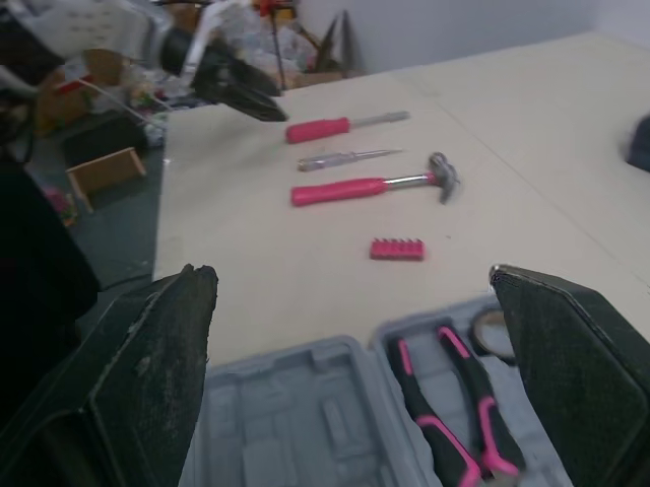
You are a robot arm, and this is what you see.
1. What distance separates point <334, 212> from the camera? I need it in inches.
16.1 inches
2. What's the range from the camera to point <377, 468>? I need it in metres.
0.221 metres
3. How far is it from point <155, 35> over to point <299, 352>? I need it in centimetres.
32.9 centimetres
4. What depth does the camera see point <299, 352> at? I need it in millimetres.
276 millimetres
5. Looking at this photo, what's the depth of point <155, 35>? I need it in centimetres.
37.8 centimetres
